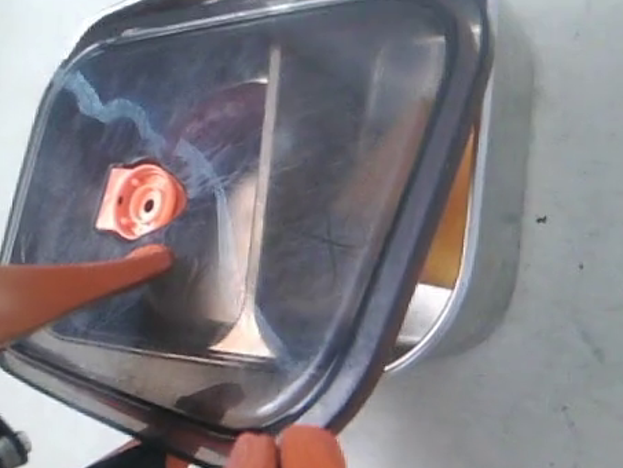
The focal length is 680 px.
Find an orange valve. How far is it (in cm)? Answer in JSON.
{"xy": [145, 197], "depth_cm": 24.3}
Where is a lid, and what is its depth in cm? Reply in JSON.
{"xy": [294, 130], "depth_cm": 20.2}
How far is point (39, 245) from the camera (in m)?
0.285
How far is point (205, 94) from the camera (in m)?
0.231
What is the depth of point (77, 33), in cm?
46.0
